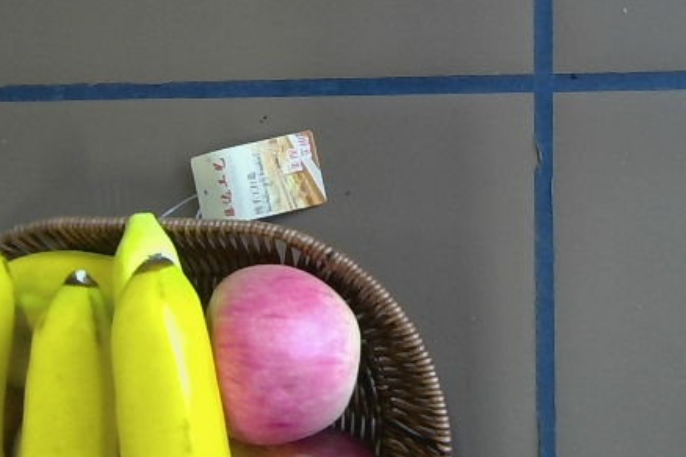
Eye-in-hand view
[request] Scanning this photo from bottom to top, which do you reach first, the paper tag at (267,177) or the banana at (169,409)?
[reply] the banana
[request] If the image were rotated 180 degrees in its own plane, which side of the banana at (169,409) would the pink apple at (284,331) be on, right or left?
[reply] left
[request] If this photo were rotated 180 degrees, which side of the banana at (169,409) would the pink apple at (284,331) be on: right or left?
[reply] left
